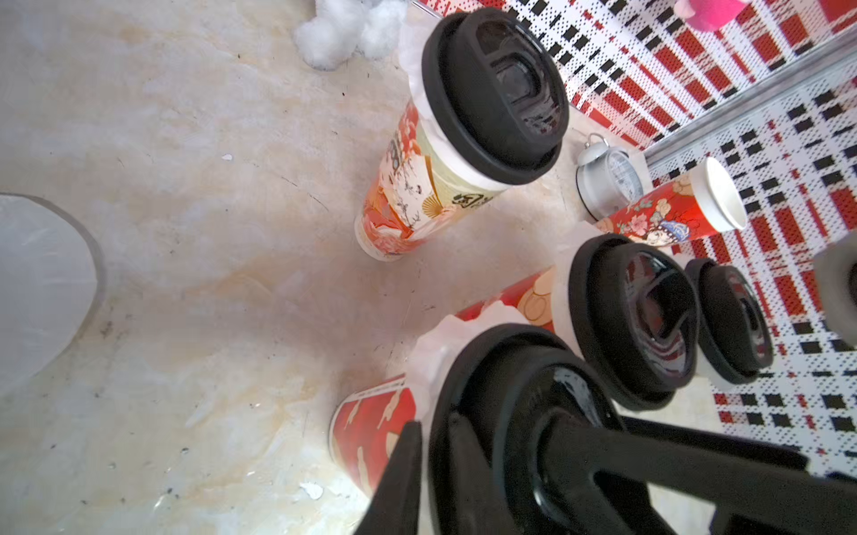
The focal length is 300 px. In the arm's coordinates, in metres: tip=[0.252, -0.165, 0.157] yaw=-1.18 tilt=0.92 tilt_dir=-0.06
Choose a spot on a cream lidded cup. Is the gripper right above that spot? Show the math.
Cream lidded cup: pixel (407, 186)
Going straight down, the gripper lands at: (433, 434)
Offset right in the image: about 0.013 m (as if seen from straight overhead; perspective puts the point's pixel left of the landing spot)
Offset up in the image: about 0.120 m
Image right, in the arm's axes = (cos(yaw), sin(yaw)) = (cos(-1.18), sin(-1.18)) = (0.381, -0.925)
Image up, in the arm's axes = (-sin(yaw), cos(yaw)) = (0.925, 0.381)
Move = offset right * image right + offset up * image up = 0.013 * (0.381, -0.925) + 0.120 * (0.925, 0.381) = (0.116, 0.034) m
New position = tip + move = (0.252, -0.165) + (0.116, 0.034) = (0.368, -0.131) m
Distance to move = sqrt(0.116^2 + 0.034^2) = 0.121 m
Lined up (within 0.02 m)? 0.121 >= 0.02, so no
